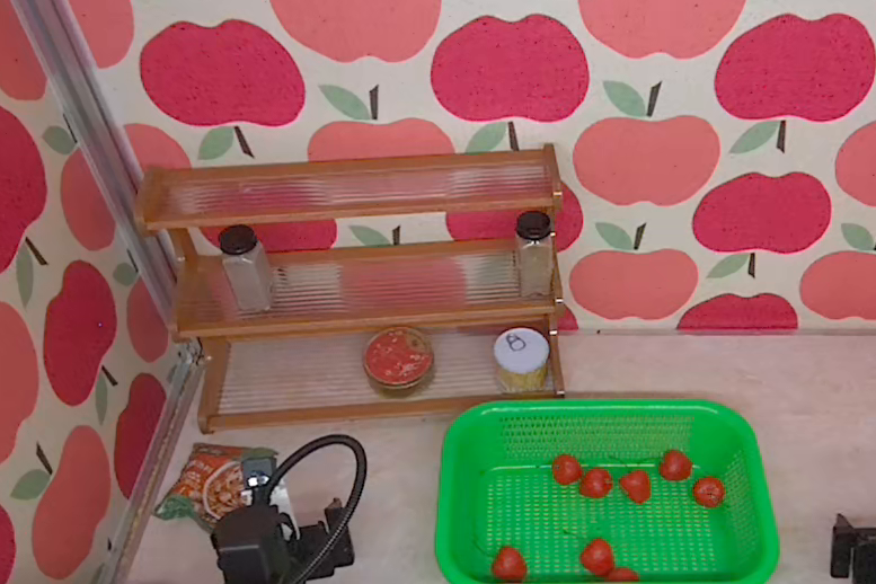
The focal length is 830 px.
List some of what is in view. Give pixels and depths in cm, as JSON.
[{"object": "left spice jar", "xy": [241, 248], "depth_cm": 98.4}, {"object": "spice jar on shelf", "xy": [534, 241], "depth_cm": 100.2}, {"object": "wooden shelf rack", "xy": [310, 290], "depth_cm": 116.8}, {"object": "red gold round tin", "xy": [398, 361], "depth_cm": 113.8}]
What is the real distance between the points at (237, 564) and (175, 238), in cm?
50.7
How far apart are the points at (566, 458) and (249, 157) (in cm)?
55.4
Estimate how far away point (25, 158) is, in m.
0.892
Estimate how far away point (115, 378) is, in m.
1.065
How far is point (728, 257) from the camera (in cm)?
117.8
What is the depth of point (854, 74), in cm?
97.8
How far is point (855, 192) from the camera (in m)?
1.100
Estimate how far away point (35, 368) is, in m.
0.901
